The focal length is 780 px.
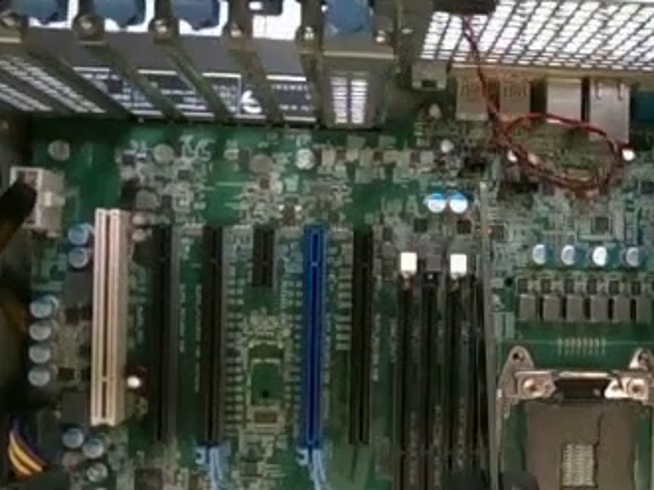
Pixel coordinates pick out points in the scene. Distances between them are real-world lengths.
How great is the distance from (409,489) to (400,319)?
73 millimetres

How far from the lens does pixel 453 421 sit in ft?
1.078

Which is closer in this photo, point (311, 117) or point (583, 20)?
point (583, 20)

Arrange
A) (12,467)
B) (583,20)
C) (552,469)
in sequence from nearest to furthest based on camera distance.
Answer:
1. (583,20)
2. (12,467)
3. (552,469)

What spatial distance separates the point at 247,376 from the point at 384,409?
0.196 feet

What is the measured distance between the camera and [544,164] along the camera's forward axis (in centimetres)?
33.5

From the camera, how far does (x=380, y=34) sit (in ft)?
0.741

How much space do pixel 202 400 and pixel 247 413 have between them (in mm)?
20

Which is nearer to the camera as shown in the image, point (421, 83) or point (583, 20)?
point (583, 20)

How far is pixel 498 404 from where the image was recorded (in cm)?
32.9

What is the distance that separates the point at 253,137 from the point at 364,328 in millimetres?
94

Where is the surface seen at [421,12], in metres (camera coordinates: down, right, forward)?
(-0.074, 0.030, 0.248)

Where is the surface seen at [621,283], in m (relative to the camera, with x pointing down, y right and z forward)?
(0.017, 0.130, 0.331)

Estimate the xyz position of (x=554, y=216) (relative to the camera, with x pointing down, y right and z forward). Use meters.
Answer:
(-0.013, 0.100, 0.334)

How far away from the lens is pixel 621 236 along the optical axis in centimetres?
33.3

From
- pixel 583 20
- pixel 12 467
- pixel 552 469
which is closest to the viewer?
pixel 583 20

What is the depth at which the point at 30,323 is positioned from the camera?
1.101 feet

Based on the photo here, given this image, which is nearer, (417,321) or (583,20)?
(583,20)

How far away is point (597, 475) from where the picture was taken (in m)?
0.327

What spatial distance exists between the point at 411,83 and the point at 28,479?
0.204 metres

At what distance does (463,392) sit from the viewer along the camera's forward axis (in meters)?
0.329

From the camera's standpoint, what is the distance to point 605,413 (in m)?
0.327

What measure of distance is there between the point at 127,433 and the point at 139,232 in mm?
85
